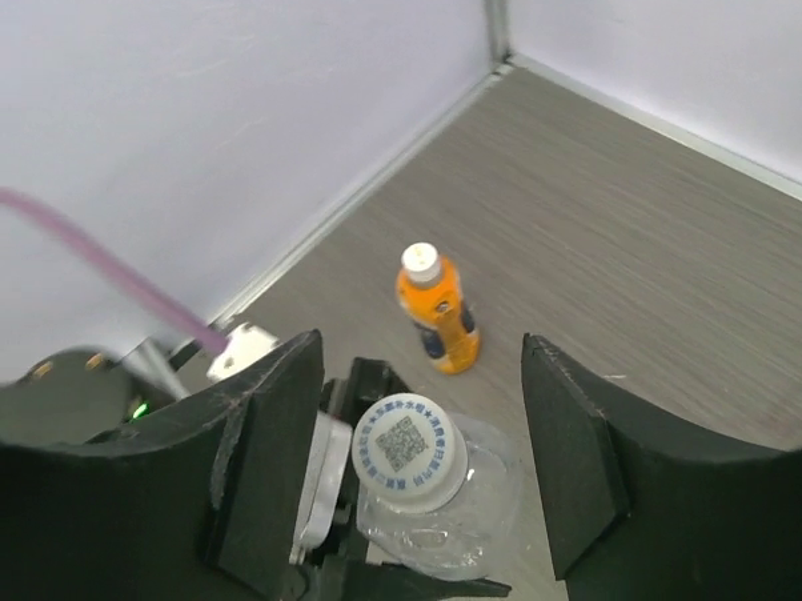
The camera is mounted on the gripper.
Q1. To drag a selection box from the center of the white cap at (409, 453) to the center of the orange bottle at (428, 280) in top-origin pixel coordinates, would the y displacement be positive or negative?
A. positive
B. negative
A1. B

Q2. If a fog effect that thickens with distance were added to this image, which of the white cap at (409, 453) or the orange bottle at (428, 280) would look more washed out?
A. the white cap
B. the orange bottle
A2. B

